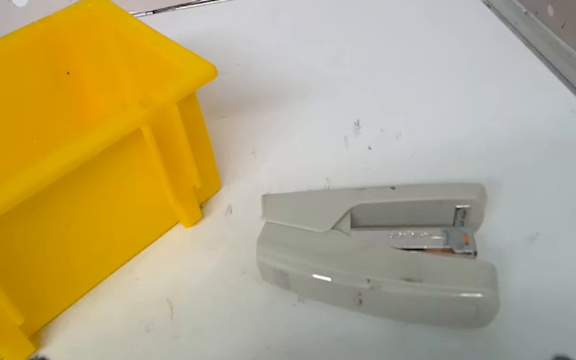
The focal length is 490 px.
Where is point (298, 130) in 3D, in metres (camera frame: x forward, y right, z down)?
(0.303, 0.007, -0.030)

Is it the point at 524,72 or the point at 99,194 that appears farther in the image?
the point at 524,72

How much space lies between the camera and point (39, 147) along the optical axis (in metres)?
0.295

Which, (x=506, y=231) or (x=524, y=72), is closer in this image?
(x=506, y=231)

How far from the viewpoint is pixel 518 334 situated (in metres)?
0.208

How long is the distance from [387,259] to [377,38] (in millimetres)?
205

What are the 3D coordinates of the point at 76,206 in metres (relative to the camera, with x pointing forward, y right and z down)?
(0.207, -0.087, 0.009)

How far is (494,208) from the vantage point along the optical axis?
0.249 m

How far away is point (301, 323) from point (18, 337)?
0.380 feet

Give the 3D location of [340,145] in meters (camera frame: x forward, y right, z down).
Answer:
(0.290, 0.032, -0.020)

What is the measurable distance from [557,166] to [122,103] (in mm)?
262

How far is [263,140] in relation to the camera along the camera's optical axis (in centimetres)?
30.0

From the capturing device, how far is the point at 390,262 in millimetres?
204

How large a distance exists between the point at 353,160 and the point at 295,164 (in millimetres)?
33

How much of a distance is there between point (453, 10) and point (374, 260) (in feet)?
0.822

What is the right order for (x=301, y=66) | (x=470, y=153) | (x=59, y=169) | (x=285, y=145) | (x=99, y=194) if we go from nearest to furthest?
(x=59, y=169)
(x=99, y=194)
(x=470, y=153)
(x=285, y=145)
(x=301, y=66)

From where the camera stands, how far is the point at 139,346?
0.737 feet

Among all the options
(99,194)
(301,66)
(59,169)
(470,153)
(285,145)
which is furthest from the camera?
(301,66)

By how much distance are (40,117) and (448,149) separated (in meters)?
0.238

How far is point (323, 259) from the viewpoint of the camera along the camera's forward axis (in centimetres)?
21.1

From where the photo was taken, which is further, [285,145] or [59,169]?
[285,145]

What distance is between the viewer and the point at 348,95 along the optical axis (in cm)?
32.1

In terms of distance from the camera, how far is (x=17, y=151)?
0.288 m
